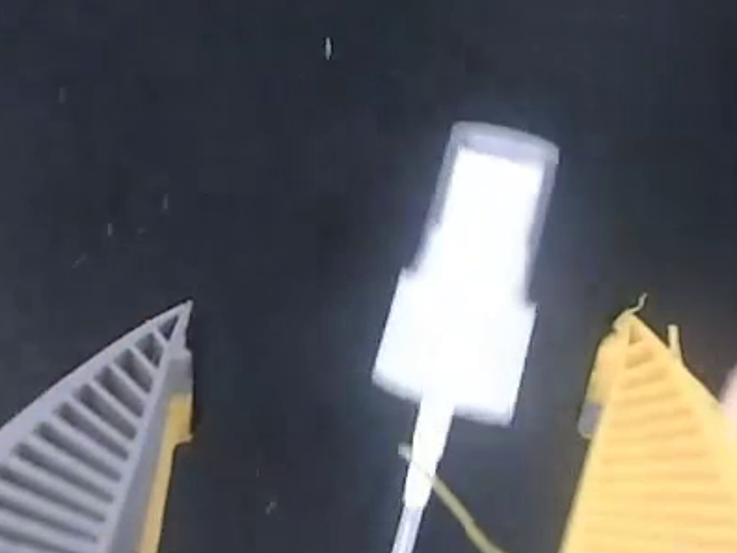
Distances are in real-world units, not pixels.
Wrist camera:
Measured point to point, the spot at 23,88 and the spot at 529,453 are 11.6 centimetres apart.
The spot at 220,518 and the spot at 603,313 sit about 8.0 centimetres from each other.
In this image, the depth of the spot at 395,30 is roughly 15.3 centimetres.
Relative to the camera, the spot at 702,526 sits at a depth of 9.2 centimetres.
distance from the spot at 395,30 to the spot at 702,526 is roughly 9.7 centimetres
